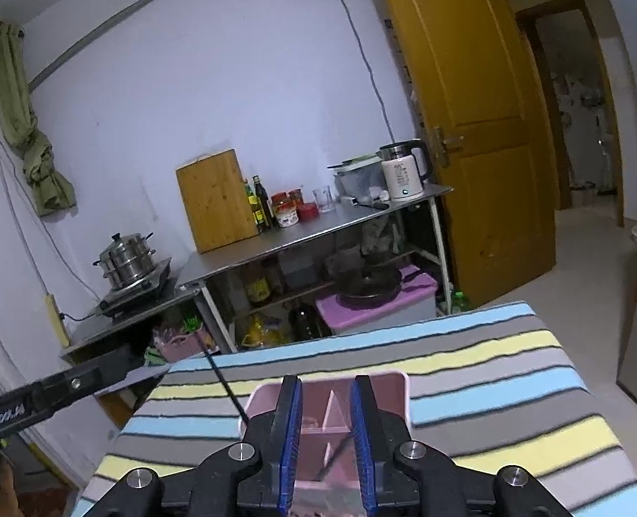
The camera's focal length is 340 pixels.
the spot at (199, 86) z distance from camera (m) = 1.44
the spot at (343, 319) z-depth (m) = 1.42
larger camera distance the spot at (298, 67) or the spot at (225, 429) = spot at (298, 67)
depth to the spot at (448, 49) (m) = 1.29
